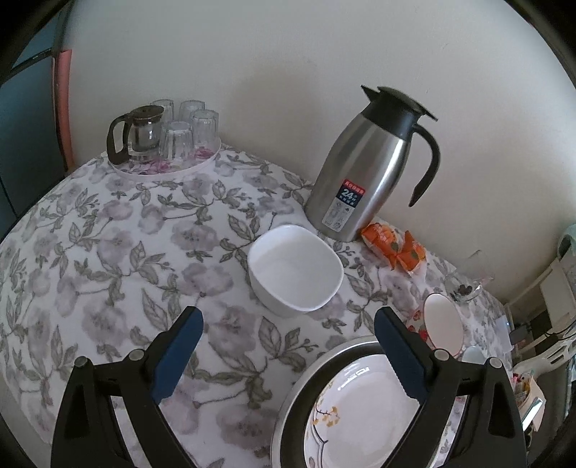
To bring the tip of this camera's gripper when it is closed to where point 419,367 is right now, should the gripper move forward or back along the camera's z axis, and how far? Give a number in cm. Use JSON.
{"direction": "back", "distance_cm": 6.9}

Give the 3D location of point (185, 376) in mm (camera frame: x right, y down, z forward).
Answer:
(-111, 142, 194)

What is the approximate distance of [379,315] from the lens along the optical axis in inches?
4.05

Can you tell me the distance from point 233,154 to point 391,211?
410mm

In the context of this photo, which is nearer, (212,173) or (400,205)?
(212,173)

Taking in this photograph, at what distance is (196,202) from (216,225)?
0.067 meters

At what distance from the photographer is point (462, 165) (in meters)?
0.358

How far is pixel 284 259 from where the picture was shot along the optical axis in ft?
1.069

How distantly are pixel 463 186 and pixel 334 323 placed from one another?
0.442 meters

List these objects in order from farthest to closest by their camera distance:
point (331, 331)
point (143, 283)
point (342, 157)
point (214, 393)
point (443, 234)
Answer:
1. point (443, 234)
2. point (342, 157)
3. point (331, 331)
4. point (143, 283)
5. point (214, 393)

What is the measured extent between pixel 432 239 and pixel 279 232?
45.3cm

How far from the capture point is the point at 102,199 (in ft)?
0.961

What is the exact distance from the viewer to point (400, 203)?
480 mm

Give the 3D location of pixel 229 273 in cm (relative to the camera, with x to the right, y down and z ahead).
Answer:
(-7.8, 3.4, 29.1)

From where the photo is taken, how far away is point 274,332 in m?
0.258

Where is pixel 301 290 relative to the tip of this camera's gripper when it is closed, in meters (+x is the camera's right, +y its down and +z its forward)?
(0.020, 0.025, 0.173)

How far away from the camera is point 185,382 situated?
18.9 centimetres

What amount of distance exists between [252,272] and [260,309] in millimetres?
66

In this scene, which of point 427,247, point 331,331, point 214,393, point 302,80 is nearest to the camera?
point 214,393

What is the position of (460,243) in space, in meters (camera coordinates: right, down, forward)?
(0.478, -0.012, 0.470)

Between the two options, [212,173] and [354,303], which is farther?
[212,173]

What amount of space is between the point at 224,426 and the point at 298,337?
0.145 metres

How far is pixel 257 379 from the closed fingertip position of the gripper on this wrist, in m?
0.148

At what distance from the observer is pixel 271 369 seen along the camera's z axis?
23.0 centimetres

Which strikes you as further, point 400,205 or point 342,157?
point 400,205

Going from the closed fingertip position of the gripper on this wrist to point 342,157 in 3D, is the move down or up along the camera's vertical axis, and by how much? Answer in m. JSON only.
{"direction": "up", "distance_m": 0.171}

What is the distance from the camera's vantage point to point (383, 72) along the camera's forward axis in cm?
30.5
